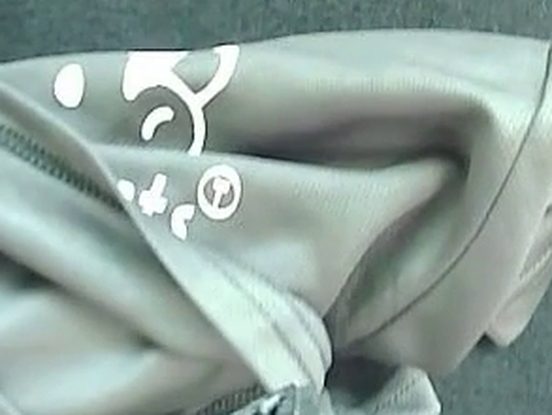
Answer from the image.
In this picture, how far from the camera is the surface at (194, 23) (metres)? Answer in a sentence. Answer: Along the camera's viewing axis, the surface at (194, 23) is 0.267 m out.
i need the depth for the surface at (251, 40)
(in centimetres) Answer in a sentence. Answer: In camera coordinates, the surface at (251, 40) has a depth of 26.6 cm.
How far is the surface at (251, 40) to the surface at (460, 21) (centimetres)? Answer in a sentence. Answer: The actual distance between the surface at (251, 40) and the surface at (460, 21) is close to 6.6 cm.
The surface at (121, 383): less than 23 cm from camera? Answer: yes
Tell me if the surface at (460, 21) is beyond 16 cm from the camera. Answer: yes
